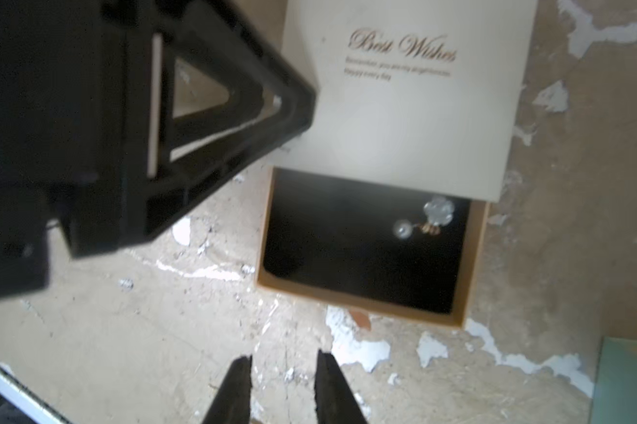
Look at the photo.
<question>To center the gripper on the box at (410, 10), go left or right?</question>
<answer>right</answer>
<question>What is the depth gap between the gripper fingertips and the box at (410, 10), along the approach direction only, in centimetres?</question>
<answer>7.5</answer>
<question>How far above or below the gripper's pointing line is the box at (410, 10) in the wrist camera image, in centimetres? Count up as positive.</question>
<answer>8.9</answer>
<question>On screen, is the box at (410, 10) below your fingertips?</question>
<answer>no</answer>
